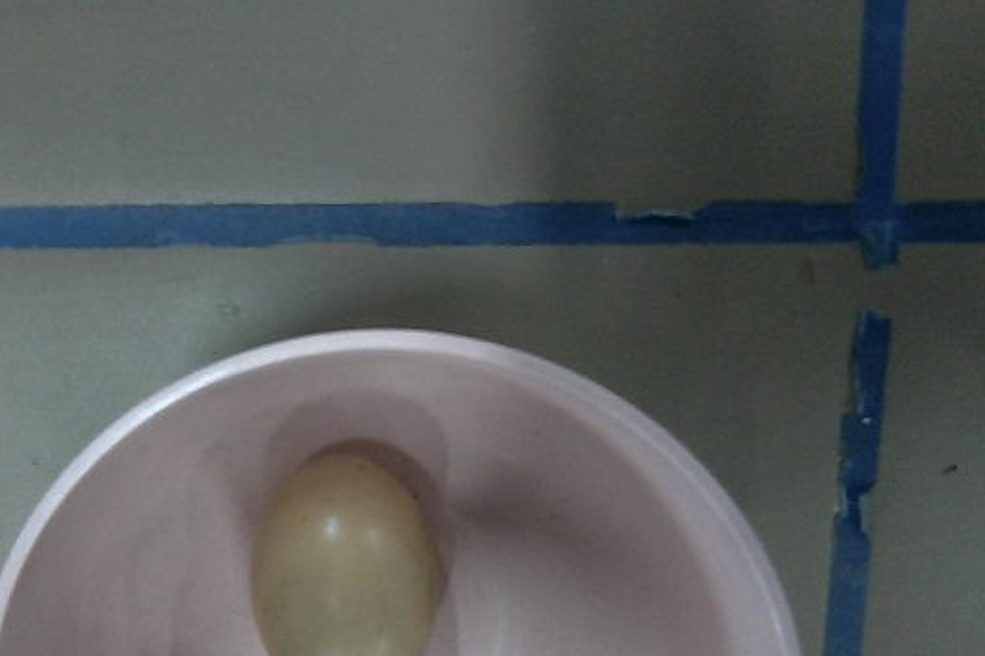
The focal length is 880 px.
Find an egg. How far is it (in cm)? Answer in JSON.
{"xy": [348, 573], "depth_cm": 18.7}
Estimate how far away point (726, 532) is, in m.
0.150
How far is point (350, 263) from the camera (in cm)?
21.1
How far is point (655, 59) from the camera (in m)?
0.202
